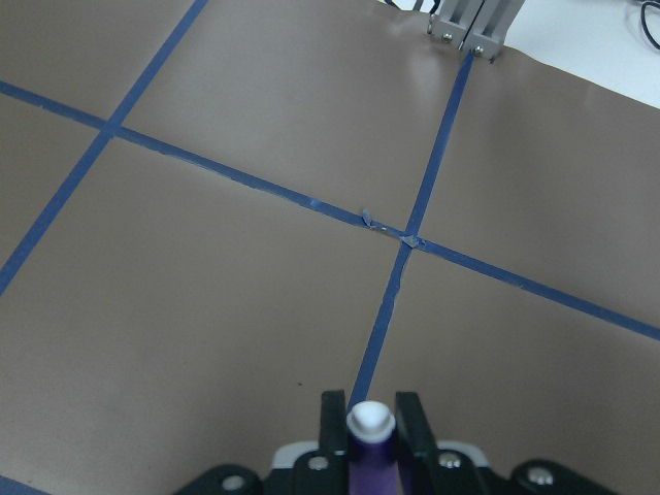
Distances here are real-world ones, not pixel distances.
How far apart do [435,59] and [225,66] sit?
0.19 metres

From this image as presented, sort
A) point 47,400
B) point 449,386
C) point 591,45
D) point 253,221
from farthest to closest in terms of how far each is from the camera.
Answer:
point 591,45 > point 253,221 > point 449,386 > point 47,400

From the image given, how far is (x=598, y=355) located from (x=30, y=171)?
43.8 cm

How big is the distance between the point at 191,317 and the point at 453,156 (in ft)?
0.82

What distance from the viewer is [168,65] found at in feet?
1.32

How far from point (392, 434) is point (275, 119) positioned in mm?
309

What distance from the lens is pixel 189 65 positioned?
0.41m

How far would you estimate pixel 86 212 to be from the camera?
0.34 m

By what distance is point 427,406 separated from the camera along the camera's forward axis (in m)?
0.32

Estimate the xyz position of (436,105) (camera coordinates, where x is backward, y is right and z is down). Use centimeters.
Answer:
(-42.7, 9.3, -12.9)

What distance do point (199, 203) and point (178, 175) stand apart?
2.9 centimetres

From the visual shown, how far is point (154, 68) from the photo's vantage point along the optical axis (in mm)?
398

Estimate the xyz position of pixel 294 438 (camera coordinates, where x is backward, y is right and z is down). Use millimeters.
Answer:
(-301, -24, 119)

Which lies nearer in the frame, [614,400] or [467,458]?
[467,458]

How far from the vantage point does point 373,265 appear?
35.6 centimetres

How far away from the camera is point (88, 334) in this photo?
308 millimetres

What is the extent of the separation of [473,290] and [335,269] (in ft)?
0.35

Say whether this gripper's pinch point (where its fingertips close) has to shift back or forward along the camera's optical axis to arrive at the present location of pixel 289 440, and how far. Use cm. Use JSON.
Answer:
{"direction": "forward", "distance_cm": 14.0}

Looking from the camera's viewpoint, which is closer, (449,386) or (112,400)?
(112,400)

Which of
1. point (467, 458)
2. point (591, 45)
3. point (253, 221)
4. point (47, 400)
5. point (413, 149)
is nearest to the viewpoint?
point (467, 458)

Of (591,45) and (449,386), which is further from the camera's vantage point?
(591,45)

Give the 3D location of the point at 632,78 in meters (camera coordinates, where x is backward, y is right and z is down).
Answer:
(-0.583, 0.367, -0.209)

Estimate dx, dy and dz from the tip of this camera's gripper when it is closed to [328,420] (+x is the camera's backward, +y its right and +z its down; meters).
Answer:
(0.024, -0.014, -0.009)

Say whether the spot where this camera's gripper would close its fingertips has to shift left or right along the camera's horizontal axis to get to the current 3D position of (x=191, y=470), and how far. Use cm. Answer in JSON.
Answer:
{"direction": "left", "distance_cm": 9.7}

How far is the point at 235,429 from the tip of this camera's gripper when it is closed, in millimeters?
165

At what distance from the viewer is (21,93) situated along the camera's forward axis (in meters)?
0.37

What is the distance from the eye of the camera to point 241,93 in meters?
0.40
